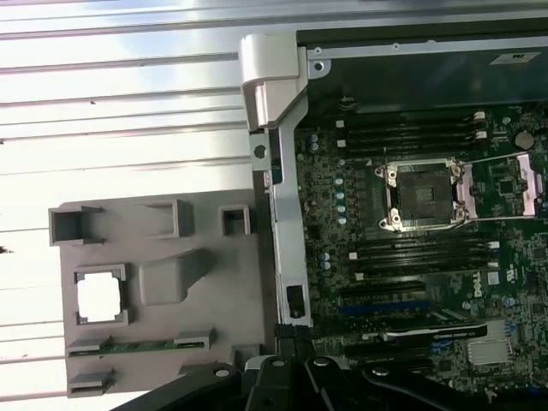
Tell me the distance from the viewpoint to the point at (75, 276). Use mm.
351 millimeters from the camera.

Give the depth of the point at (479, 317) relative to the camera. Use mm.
Estimated at 359 millimeters.

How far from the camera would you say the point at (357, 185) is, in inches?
Looks like 13.9 inches.

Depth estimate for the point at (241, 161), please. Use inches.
Close to 14.8 inches.

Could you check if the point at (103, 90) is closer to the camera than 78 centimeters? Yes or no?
Yes.

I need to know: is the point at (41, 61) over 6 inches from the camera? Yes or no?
Yes.

